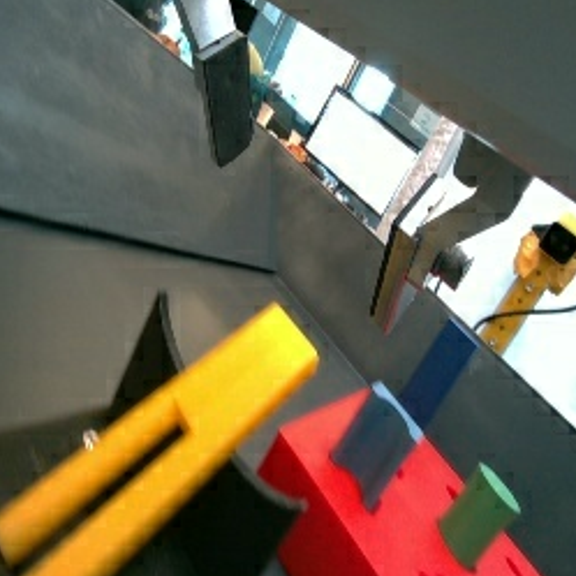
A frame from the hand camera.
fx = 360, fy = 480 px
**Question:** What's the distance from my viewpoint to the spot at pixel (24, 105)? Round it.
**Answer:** about 31 cm

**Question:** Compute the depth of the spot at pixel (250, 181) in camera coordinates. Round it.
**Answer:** about 61 cm

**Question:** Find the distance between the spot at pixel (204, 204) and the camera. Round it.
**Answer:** about 50 cm

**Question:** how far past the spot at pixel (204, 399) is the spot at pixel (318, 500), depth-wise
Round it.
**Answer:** about 5 cm

